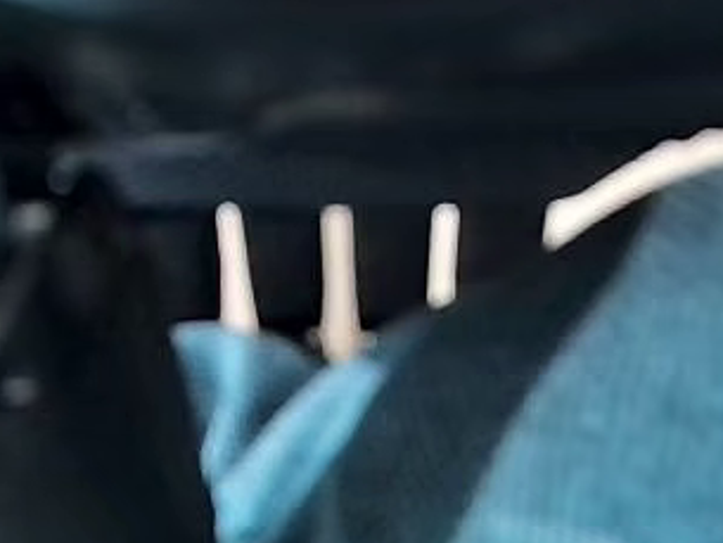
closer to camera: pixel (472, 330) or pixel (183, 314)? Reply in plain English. Looking at pixel (472, 330) and pixel (183, 314), the camera sits closer to pixel (472, 330).
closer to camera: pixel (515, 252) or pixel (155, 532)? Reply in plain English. Looking at pixel (515, 252) and pixel (155, 532), the camera sits closer to pixel (155, 532).
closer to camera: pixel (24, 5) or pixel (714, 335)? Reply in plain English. Looking at pixel (24, 5) and pixel (714, 335), the camera sits closer to pixel (24, 5).
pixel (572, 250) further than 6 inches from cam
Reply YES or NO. NO
